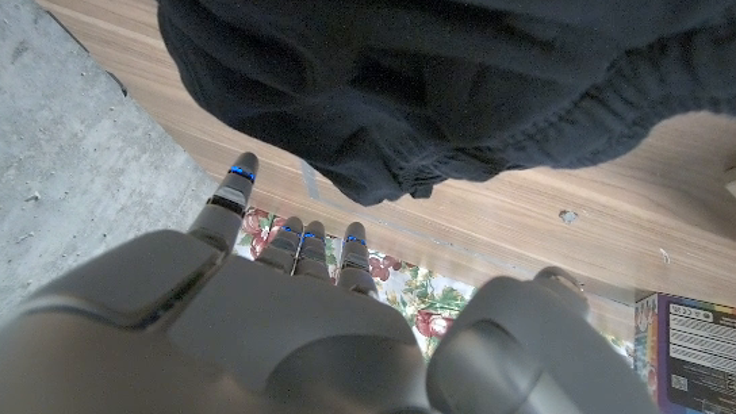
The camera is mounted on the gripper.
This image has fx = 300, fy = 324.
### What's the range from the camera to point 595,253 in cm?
33.2

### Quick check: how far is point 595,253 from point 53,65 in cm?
56.6

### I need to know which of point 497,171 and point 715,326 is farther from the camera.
point 715,326

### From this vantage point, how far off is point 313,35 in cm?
7.7

